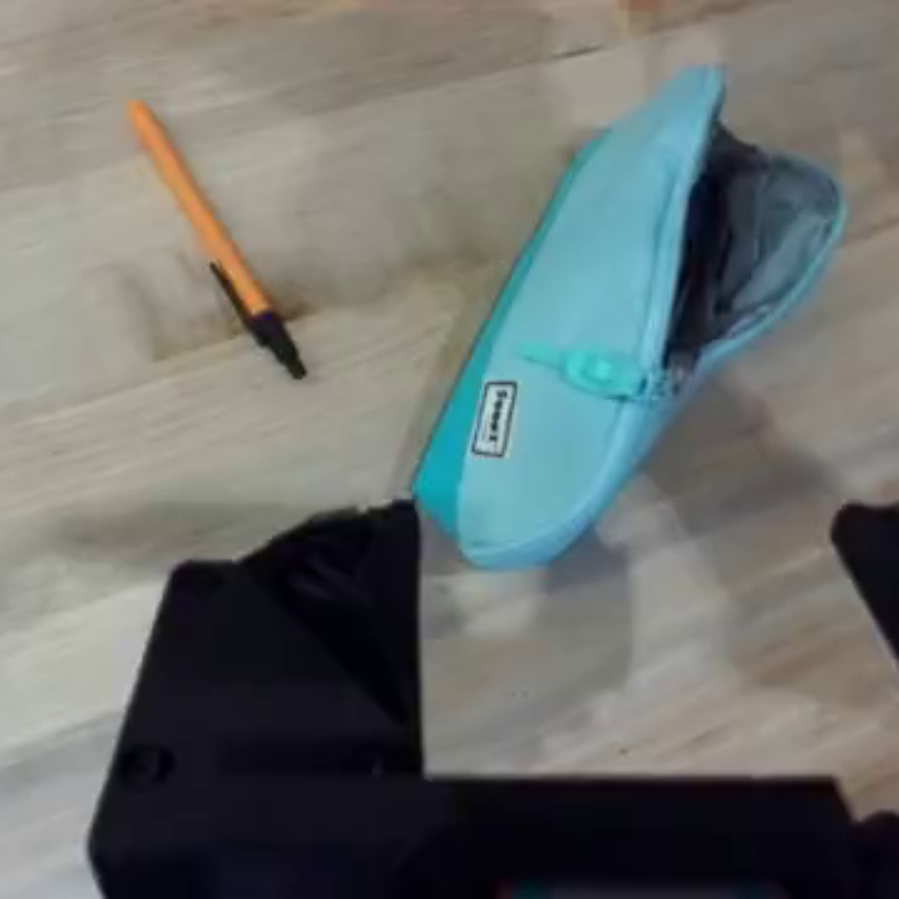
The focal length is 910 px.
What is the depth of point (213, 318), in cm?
41.0
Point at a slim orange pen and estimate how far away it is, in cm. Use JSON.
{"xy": [213, 243], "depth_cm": 40.6}
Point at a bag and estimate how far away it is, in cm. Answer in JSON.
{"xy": [595, 350], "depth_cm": 35.0}
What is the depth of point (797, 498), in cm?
45.9
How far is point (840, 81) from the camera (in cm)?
49.3
